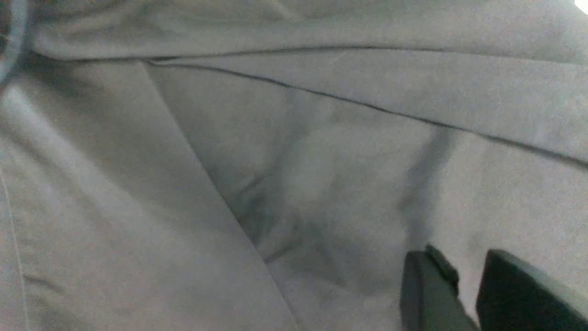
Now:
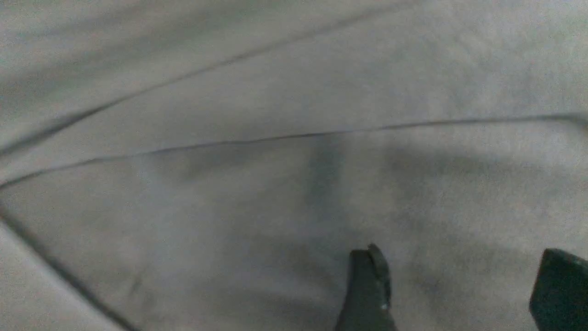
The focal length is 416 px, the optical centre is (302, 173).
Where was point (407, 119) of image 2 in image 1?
[505, 140]
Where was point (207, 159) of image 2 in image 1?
[349, 114]
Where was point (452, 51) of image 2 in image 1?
[552, 107]
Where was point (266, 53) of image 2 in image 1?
[425, 58]
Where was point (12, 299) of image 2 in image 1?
[141, 161]
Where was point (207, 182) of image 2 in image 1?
[342, 130]
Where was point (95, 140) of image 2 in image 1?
[268, 68]
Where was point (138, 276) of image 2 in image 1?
[258, 178]
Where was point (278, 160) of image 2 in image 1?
[402, 134]
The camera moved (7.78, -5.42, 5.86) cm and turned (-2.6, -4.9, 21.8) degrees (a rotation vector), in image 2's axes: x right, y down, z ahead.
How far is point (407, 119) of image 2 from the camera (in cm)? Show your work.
Same point in image 1: (505, 140)
Lens distortion: small
Without the rotation = (505, 140) rotated by (2.6, 4.9, -21.8) degrees = (520, 35)
Parallax in x = 520 - 407 = 113 px
Pixels from centre = 520 - 302 = 218 px
Depth = (focal length * move right - pixels from centre * move ahead) / parallax = (416 * 7.78 - 218 * 5.86) / 113 = (3236.48 - 1277.48) / 113 = 1959 / 113 = 17.3 cm
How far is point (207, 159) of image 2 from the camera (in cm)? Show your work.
Same point in image 1: (349, 114)
Lens distortion: small
Without the rotation = (349, 114) rotated by (2.6, 4.9, -21.8) degrees = (356, 74)
Parallax in x = 356 - 207 = 149 px
Pixels from centre = 356 - 302 = 54 px
Depth = (focal length * move right - pixels from centre * move ahead) / parallax = (416 * 7.78 - 54 * 5.86) / 149 = (3236.48 - 316.44) / 149 = 2920.04 / 149 = 19.6 cm
